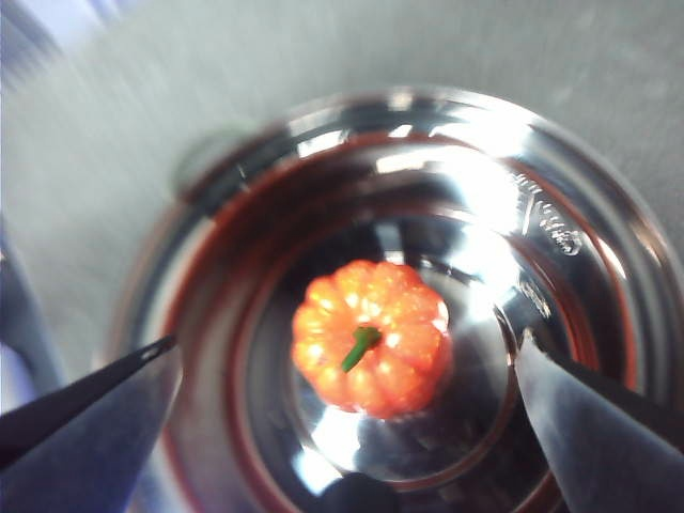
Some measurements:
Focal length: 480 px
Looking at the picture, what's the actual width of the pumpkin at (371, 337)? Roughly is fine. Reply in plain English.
Side to side, the width of the pumpkin at (371, 337) is about 0.08 m.
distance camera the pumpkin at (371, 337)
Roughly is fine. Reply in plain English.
The camera sees the pumpkin at (371, 337) at a depth of 0.21 m.
